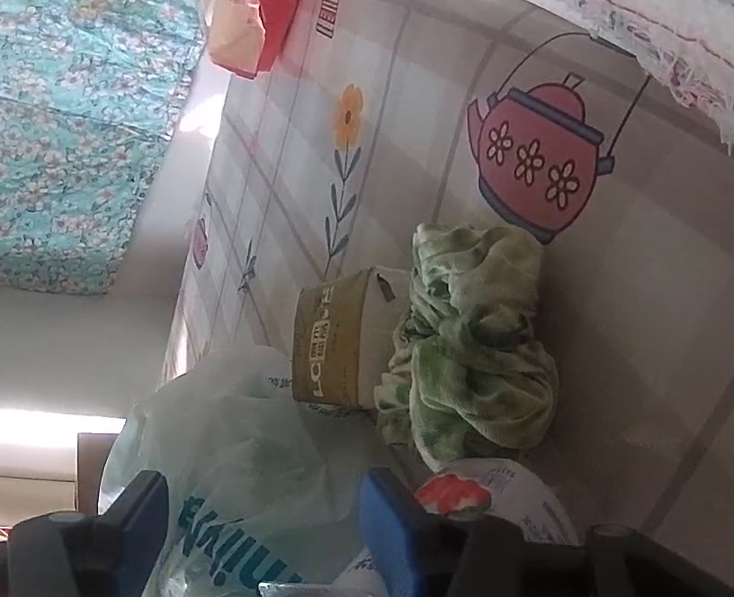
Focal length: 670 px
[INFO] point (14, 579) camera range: 69 mm
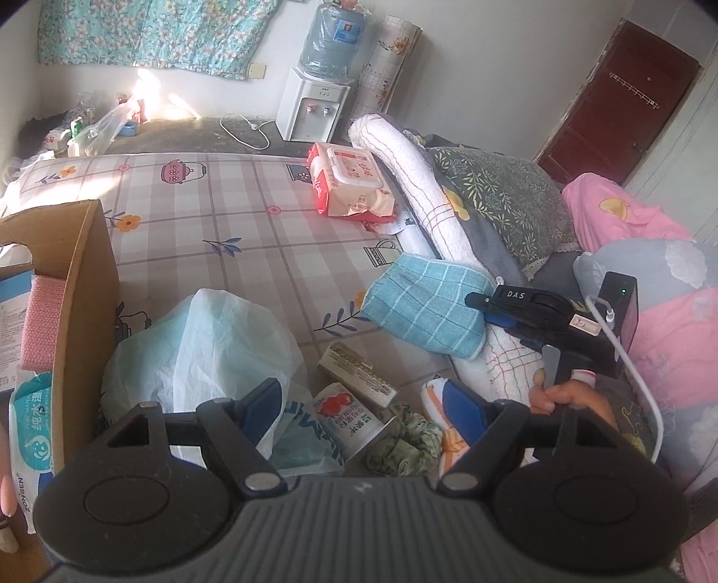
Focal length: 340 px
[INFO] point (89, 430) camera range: 160 mm
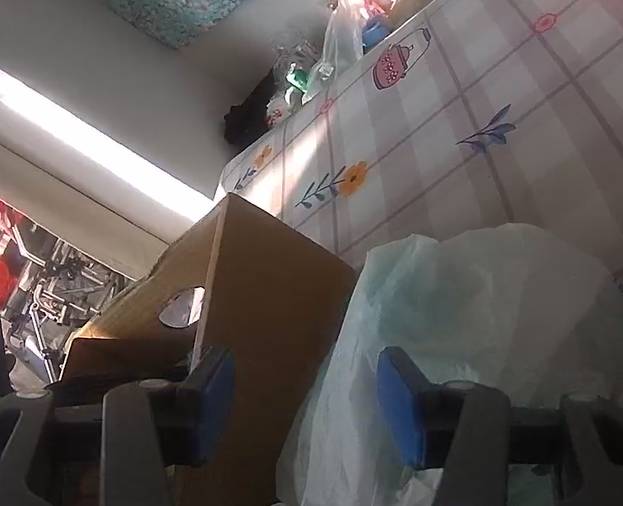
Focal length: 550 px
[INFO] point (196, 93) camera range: 2199 mm
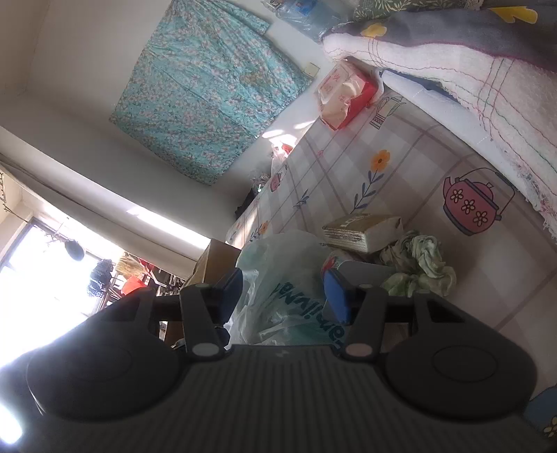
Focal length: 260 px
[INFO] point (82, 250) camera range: 2282 mm
